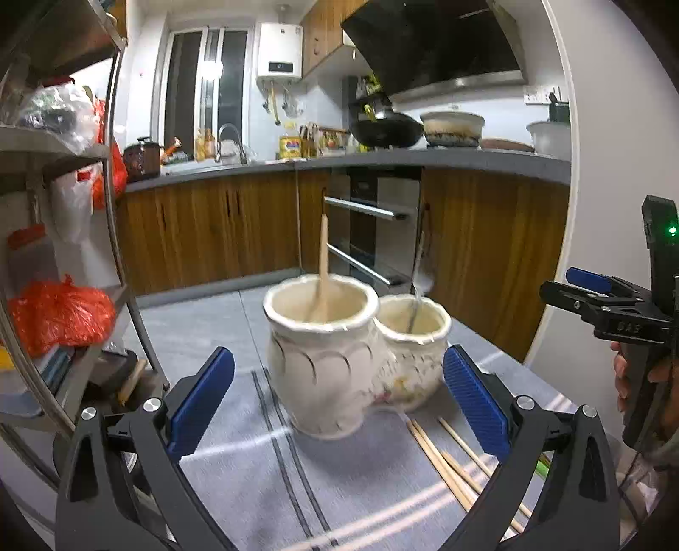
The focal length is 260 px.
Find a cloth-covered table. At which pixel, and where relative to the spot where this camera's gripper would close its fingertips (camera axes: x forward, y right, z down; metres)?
(237, 479), offset (0.030, -0.083, 0.136)

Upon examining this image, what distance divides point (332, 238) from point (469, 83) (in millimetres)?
1010

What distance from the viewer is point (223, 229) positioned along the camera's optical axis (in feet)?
4.706

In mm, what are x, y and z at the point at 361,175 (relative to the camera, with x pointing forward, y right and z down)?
(890, 92, -372)

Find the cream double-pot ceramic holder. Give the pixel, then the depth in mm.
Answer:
(340,356), 167 mm

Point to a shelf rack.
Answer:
(63, 237)

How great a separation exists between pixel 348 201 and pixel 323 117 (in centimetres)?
116.4

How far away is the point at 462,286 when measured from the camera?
57.5 cm

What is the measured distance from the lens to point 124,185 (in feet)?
3.230

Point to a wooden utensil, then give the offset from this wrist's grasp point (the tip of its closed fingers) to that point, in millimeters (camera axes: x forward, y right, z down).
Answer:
[324, 271], offset (91, -10, -40)

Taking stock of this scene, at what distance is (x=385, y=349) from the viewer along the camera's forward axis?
20.4 centimetres

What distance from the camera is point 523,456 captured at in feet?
0.139

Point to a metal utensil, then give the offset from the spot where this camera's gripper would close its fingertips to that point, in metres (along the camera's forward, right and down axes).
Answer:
(418, 293), offset (0.136, 0.087, -0.019)

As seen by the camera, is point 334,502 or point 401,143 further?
point 401,143

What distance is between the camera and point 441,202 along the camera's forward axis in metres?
0.587

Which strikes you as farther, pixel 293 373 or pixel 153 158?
pixel 153 158

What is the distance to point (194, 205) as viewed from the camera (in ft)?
4.272

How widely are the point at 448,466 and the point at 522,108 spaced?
3.896 ft

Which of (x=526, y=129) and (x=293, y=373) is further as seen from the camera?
(x=526, y=129)

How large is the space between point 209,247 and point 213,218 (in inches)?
7.02

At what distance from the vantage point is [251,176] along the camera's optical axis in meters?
1.398

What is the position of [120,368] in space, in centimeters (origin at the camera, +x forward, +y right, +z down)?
(56.6, -66.7, 28.1)
